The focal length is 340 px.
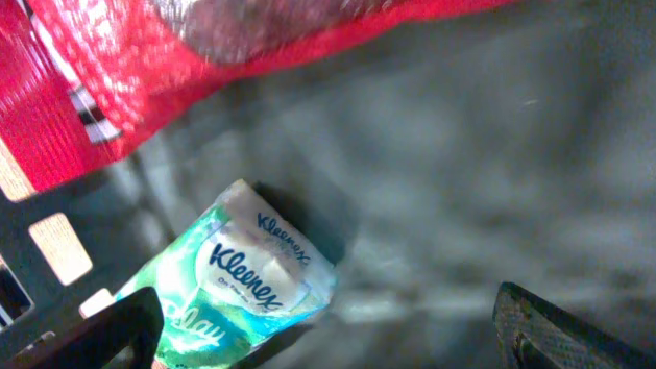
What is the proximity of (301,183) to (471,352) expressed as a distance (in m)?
0.10

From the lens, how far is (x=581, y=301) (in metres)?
0.12

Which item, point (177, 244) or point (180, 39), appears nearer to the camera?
point (180, 39)

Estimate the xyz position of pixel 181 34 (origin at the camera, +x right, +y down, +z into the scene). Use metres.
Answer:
(-0.038, -0.039, 0.088)

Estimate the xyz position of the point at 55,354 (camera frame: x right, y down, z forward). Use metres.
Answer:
(-0.049, 0.031, 0.061)

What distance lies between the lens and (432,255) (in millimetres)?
128

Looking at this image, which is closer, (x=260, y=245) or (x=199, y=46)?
(x=199, y=46)

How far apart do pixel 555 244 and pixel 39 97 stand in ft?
0.58

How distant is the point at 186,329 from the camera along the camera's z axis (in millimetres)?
125

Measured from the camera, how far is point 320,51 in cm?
8.9

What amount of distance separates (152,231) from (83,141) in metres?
0.05

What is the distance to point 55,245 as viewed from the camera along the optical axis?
0.423ft

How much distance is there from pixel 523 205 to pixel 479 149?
0.03 m

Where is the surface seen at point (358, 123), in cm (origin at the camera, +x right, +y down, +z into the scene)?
(1.0, -2.1, 11.6)

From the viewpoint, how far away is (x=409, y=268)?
13.2cm

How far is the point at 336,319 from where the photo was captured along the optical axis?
0.15 m

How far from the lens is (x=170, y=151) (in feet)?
0.44

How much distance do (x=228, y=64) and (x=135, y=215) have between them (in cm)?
9.5

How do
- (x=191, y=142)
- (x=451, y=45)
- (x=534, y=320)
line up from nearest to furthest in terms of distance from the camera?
(x=534, y=320) < (x=451, y=45) < (x=191, y=142)

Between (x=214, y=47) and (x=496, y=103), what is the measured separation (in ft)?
0.28

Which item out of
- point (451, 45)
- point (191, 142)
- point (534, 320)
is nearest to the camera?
point (534, 320)

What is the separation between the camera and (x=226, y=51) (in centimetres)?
8.8

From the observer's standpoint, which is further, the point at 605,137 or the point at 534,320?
the point at 605,137
